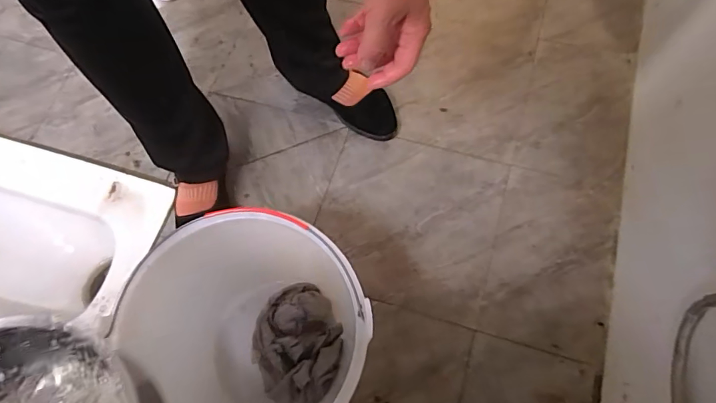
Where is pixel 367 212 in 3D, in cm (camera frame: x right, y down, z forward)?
(1.6, 2.0, 79.3)

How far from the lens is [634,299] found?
649mm

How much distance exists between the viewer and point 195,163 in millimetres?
683

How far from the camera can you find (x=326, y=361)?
0.651 metres

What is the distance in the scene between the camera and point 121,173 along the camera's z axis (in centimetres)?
85.0

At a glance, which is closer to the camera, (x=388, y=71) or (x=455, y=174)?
(x=388, y=71)

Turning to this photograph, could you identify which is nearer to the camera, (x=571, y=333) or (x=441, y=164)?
(x=571, y=333)

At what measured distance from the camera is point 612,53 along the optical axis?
35.56 inches

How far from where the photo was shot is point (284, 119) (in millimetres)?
869

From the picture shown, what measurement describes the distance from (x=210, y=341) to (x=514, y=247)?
52.3 cm

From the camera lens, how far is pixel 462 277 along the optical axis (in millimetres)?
717

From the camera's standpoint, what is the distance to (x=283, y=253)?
75.3cm

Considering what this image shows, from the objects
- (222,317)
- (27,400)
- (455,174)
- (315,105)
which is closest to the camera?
(27,400)

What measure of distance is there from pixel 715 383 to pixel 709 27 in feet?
2.400

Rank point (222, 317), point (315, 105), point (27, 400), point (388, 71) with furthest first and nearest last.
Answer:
point (315, 105), point (222, 317), point (388, 71), point (27, 400)

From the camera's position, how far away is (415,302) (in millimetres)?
718

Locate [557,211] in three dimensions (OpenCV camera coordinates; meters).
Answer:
(0.348, 0.018, 0.776)

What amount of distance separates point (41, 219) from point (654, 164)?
117.0cm

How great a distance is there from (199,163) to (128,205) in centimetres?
24.8

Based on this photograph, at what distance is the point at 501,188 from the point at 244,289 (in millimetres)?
479

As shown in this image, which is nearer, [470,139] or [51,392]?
[51,392]

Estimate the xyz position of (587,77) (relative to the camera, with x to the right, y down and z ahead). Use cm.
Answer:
(45.2, -24.3, 87.7)

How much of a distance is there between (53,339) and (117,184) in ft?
2.110
